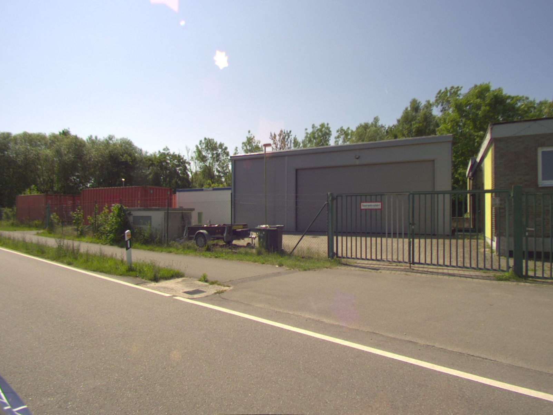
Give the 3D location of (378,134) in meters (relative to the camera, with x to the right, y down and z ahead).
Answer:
(12.80, -8.99, 43.85)

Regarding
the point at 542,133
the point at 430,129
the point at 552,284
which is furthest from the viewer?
the point at 430,129

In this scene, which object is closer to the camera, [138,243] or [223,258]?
[223,258]

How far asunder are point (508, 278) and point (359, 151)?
11124mm

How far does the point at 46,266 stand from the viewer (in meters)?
9.70

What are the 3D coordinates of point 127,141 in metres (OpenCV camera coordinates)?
(-28.23, -12.13, 64.48)

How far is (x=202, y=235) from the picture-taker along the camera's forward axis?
13.5m

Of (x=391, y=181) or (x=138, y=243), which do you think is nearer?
(x=138, y=243)

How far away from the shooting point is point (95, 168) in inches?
2426

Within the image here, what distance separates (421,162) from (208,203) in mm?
14331

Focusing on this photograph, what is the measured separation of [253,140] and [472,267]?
54668 millimetres

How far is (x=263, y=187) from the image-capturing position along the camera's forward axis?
792 inches

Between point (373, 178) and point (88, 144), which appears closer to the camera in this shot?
point (373, 178)

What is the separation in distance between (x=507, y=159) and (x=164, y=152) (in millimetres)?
62017

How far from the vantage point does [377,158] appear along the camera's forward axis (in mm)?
17271

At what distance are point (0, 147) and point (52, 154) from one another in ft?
25.2

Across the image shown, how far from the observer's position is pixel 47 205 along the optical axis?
29603 millimetres

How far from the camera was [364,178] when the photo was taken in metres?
17.7

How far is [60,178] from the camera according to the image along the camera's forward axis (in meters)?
59.7

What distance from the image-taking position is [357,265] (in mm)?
9405

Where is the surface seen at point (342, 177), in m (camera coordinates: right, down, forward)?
(3.45, -1.54, 18.22)

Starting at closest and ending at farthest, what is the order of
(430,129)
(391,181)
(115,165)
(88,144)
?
(391,181), (430,129), (115,165), (88,144)

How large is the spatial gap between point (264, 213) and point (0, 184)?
2167 inches
